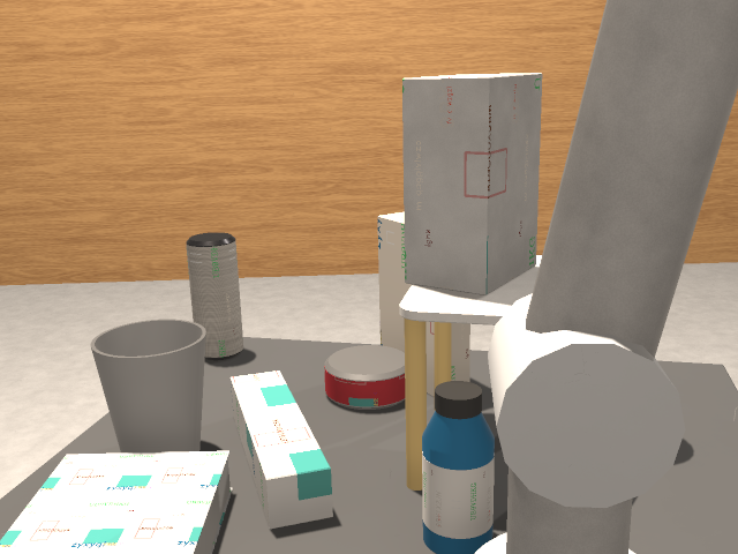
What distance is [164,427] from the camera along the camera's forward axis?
0.602 metres

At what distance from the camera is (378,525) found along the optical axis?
536 mm

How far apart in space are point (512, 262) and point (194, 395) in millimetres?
272

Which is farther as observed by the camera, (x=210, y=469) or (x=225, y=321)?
(x=225, y=321)

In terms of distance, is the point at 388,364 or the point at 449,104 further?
the point at 388,364

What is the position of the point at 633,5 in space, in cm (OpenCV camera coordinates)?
(11.1, -11.4, 32.4)

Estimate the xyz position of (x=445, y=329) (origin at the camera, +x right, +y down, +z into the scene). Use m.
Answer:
(0.068, 0.047, 0.684)

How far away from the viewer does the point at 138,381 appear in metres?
0.582

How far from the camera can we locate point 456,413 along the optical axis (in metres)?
0.480

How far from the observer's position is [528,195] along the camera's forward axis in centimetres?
60.3

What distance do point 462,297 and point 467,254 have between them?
3.1 centimetres

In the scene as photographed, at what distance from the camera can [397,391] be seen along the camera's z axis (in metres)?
0.716

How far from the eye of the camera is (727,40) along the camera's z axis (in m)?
0.317

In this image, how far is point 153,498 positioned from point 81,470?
2.94 inches

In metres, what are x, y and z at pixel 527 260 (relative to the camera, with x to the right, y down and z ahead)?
(0.127, -0.013, 0.618)

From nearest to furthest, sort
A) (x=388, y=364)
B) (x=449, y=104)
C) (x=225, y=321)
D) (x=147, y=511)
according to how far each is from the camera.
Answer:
(x=147, y=511), (x=449, y=104), (x=388, y=364), (x=225, y=321)

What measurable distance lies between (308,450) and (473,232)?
19.8 cm

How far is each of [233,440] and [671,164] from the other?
0.456m

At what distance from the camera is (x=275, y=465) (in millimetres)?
541

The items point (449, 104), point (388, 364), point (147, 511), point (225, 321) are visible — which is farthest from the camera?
point (225, 321)

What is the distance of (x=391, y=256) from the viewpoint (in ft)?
2.497

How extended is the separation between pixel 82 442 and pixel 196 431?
4.53 inches

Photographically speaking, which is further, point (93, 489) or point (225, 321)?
point (225, 321)
